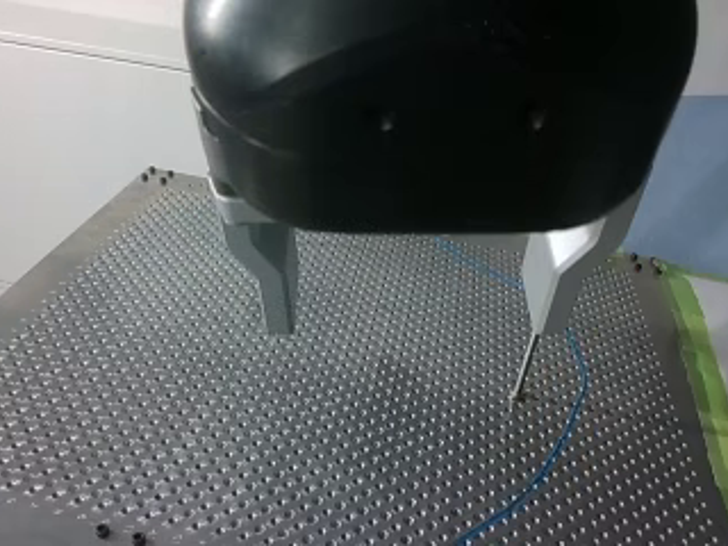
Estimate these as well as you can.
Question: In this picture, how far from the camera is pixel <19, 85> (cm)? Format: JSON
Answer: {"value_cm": 160.2}

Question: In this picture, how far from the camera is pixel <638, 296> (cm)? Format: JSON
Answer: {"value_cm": 96.5}

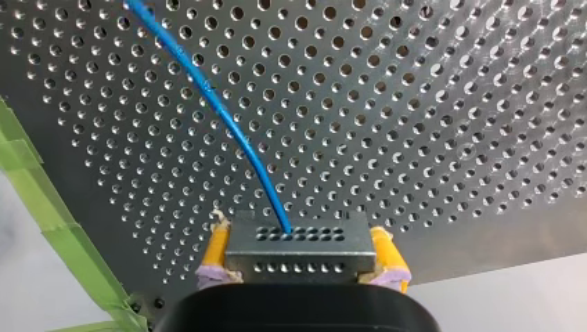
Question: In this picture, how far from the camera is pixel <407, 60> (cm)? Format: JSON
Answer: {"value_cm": 29.4}

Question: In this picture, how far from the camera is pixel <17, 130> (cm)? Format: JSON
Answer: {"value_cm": 34.9}

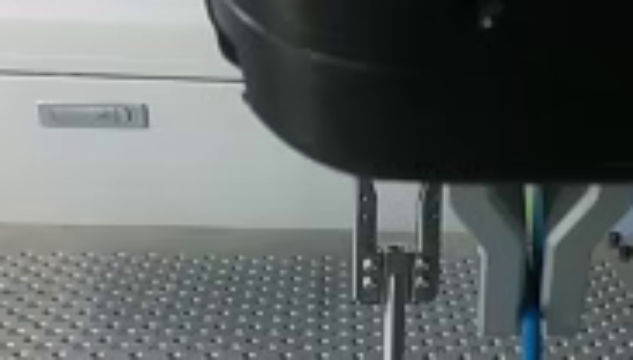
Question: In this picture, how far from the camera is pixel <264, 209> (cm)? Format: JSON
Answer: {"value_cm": 127.1}

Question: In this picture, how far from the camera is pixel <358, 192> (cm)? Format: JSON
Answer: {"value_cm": 37.0}

